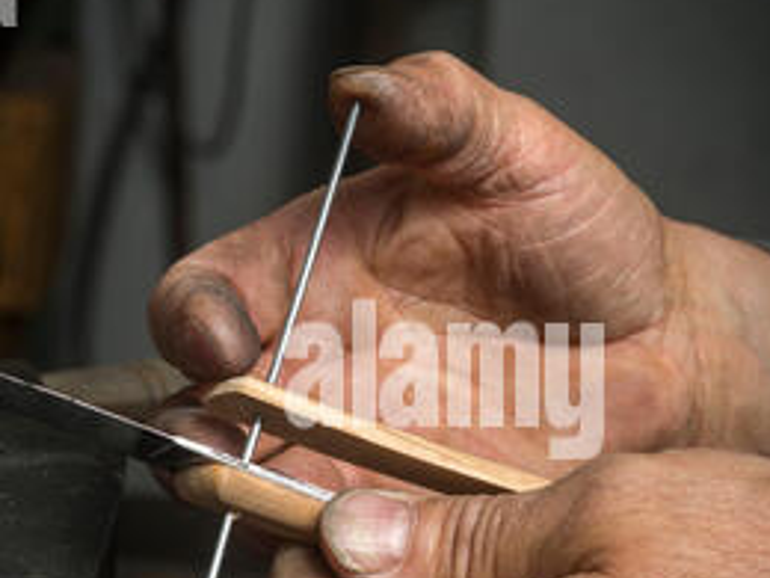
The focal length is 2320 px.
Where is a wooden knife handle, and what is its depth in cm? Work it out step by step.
Location: (250, 499)
Edges: (176, 475), (315, 523)
Size in pixels = sqrt((315 - 176)^2 + (523 - 475)^2) = 147 px
True size: about 2.9 cm
Depth = focal length * true size / size in pixels = 2320 * 2.9 / 147 = 45.8 cm
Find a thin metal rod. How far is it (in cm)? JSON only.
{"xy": [273, 380], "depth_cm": 45.8}
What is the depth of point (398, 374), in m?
0.536
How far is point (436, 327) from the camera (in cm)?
54.1
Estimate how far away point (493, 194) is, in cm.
51.5
